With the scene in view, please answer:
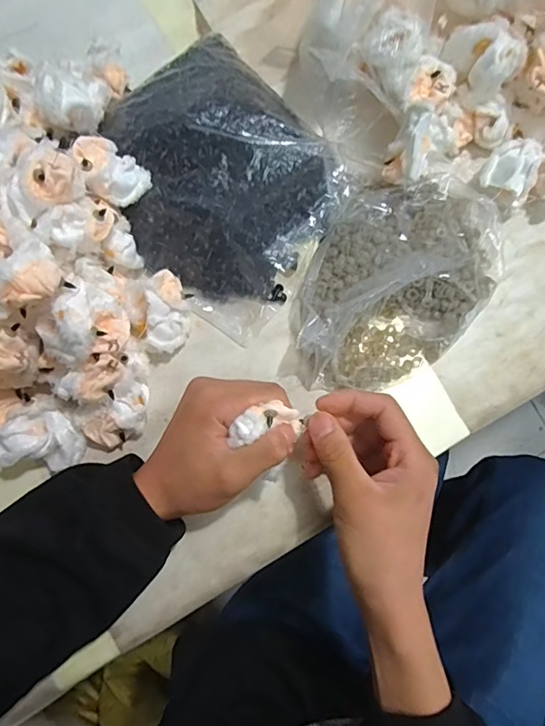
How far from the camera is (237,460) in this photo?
0.30 meters

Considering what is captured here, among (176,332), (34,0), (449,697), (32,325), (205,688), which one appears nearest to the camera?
(449,697)

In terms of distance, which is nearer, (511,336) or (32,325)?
(32,325)

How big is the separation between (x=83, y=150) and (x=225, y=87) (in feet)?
0.44

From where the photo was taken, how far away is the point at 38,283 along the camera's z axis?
0.31 m

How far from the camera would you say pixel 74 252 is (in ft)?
1.16

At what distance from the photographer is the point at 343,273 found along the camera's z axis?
0.39 meters

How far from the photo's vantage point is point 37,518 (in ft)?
1.08

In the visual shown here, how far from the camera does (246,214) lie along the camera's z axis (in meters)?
0.39

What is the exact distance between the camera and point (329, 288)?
1.281 feet

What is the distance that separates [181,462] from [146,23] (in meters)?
0.43

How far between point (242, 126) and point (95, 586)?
35.7 centimetres

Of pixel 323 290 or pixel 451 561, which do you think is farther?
pixel 451 561

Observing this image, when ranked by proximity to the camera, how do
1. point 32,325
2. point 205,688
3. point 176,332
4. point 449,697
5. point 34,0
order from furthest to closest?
point 34,0 → point 205,688 → point 176,332 → point 32,325 → point 449,697

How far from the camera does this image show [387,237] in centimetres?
39.7

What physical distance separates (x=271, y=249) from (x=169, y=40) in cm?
25.6

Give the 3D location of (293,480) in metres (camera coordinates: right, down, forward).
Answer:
(0.016, 0.089, 0.368)

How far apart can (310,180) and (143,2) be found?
27.5cm

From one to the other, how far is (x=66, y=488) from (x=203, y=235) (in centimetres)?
21.7

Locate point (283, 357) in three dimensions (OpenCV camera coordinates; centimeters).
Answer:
(0.9, -0.5, 39.3)

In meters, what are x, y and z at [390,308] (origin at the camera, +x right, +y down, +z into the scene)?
(0.097, -0.045, 0.396)

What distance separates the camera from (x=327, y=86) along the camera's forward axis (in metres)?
0.40

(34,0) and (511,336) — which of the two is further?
(34,0)
